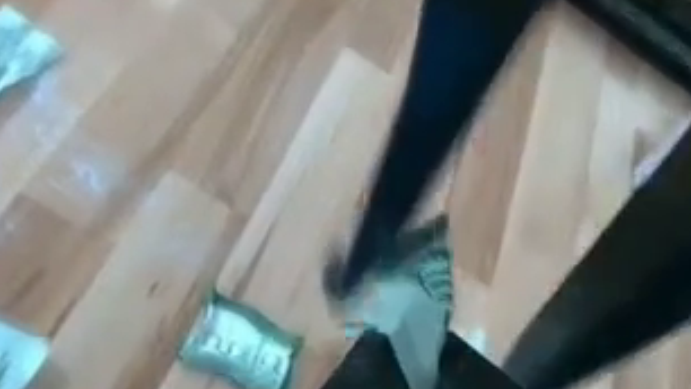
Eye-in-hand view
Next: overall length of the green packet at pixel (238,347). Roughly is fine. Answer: 4 cm
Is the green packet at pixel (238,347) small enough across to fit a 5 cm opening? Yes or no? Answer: yes
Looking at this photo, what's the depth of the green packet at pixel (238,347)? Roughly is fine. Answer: 31 cm
